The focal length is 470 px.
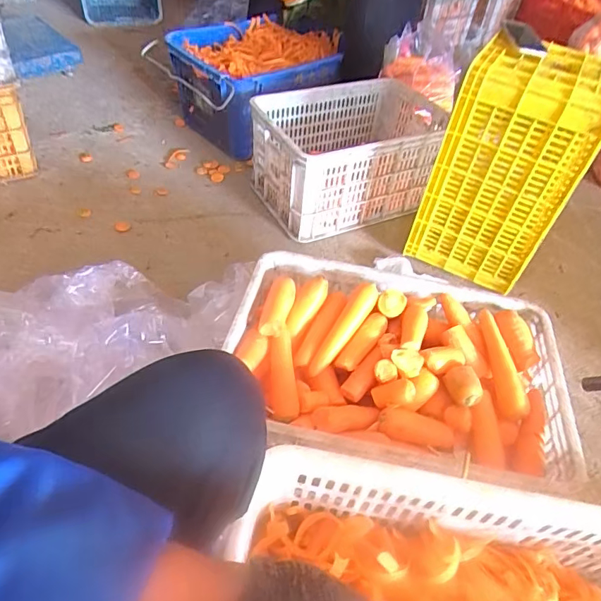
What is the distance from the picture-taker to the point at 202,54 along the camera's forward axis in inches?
61.39

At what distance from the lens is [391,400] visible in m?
0.712

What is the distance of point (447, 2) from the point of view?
7.293 feet

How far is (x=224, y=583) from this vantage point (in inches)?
11.46

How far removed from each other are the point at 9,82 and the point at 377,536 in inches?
56.93

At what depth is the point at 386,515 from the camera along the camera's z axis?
2.034 ft

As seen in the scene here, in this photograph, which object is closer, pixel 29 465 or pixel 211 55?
pixel 29 465

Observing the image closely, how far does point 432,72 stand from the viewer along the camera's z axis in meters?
1.453

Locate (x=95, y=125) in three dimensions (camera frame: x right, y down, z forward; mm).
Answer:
(-729, -621, 1653)

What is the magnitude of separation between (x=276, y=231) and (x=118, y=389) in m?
0.945

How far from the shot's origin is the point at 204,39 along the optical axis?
1579mm

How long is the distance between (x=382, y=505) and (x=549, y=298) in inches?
37.14

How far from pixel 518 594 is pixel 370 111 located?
1.347 meters

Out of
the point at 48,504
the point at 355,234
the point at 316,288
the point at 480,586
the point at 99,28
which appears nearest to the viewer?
the point at 48,504

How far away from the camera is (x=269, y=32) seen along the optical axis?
1600 millimetres

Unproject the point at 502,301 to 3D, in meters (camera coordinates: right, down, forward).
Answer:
(0.374, 0.002, 0.861)

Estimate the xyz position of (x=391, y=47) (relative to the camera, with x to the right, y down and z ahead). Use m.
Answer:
(0.292, -0.807, 1.484)

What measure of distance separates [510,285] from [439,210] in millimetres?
284

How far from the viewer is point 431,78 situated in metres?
1.455

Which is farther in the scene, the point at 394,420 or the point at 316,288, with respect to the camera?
the point at 316,288

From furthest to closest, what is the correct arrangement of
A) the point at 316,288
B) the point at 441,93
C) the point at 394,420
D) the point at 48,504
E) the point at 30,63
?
the point at 30,63 → the point at 441,93 → the point at 316,288 → the point at 394,420 → the point at 48,504

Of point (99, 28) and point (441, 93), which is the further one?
point (99, 28)

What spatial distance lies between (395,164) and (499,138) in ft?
1.115
